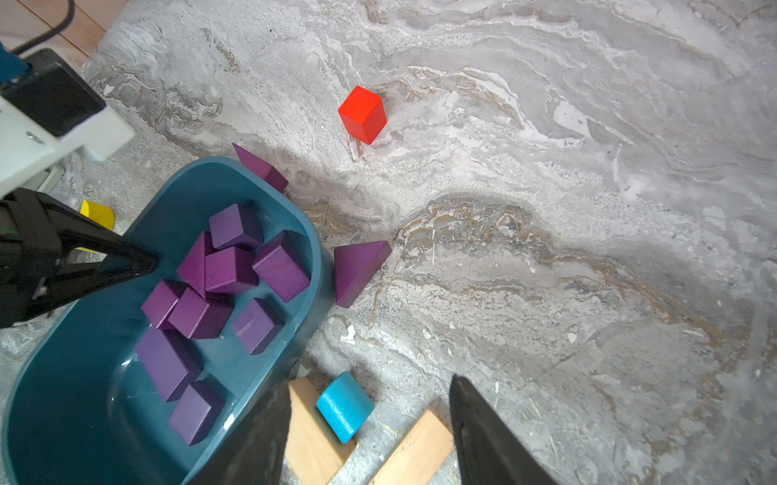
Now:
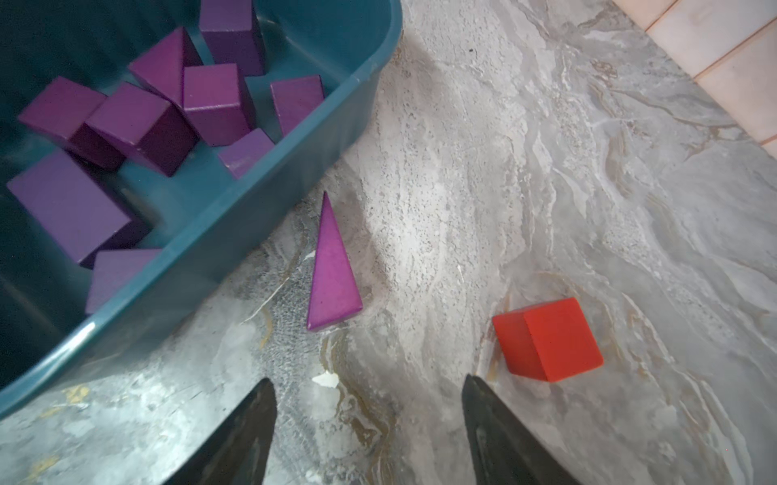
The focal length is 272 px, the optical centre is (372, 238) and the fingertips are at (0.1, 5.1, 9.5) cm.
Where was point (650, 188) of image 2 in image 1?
[397, 7]
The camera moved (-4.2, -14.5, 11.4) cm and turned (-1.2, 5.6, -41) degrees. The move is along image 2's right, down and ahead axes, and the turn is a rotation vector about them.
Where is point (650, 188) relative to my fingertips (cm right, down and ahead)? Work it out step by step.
Same point in image 1: (397, 7)
Lens distortion: small, but non-square pixels can throw off triangulation
Depth by eye ≈ 19.0 cm
Right of the camera ≈ 19.5 cm
Down from the camera ≈ -3.3 cm
Offset = (right, down, depth) - fingertips = (19.5, -3.3, 19.0) - (0.1, 5.1, 9.5) = (19.4, -8.4, 9.5) cm
Between the fingers? no
